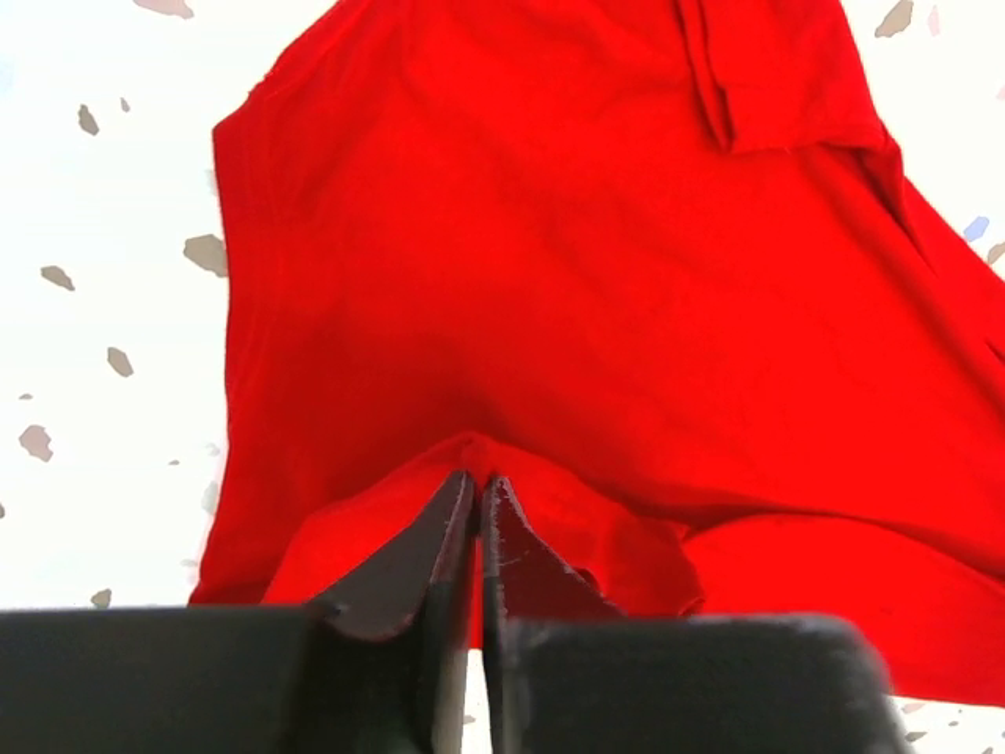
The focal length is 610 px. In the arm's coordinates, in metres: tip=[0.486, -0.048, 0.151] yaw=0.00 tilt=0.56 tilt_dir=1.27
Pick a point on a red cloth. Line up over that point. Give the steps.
Red cloth: pixel (608, 255)
Where the gripper would land: (437, 349)
Gap right in the image ≈ 0.076 m
Gap up in the image ≈ 0.039 m
Image right, in the arm's axes = (cos(yaw), sin(yaw)) = (cos(0.00), sin(0.00)) = (1.000, 0.000)
Image up, in the arm's axes = (-sin(yaw), cos(yaw)) = (0.000, 1.000)
Move = gap right × image right + gap up × image up = 0.076 × (1.000, 0.000) + 0.039 × (0.000, 1.000) = (0.076, 0.039) m
Target = tip + move = (0.486, -0.048) + (0.076, 0.039) = (0.562, -0.009) m
Distance to move = √(0.076² + 0.039²) = 0.085 m
Already lined up (within 0.02 m)? 0.085 ≥ 0.02, so no
